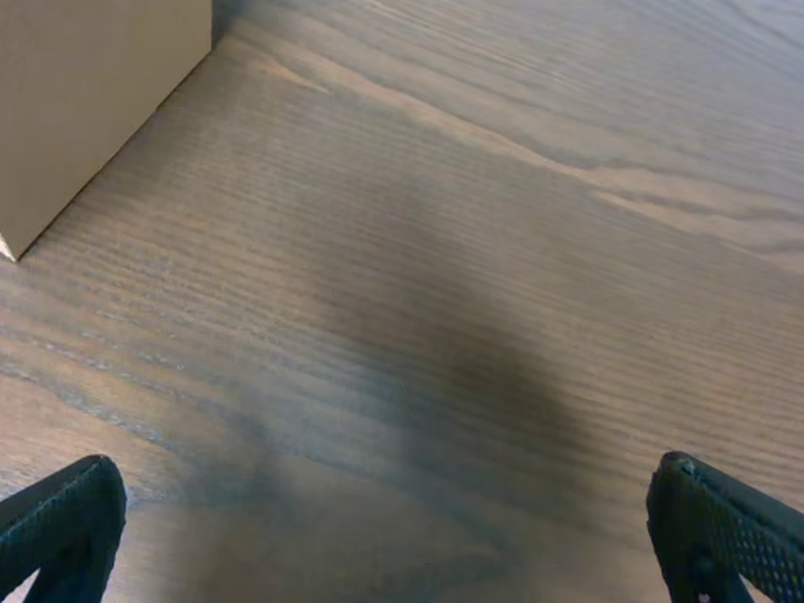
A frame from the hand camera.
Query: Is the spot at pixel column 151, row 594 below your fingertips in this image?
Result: yes
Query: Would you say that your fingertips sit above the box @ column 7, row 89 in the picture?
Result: no
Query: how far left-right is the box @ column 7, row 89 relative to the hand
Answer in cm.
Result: left by 10.5 cm
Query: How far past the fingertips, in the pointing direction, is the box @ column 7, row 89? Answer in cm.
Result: 8.9 cm
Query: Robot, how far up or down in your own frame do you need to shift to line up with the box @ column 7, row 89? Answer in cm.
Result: up by 6.2 cm
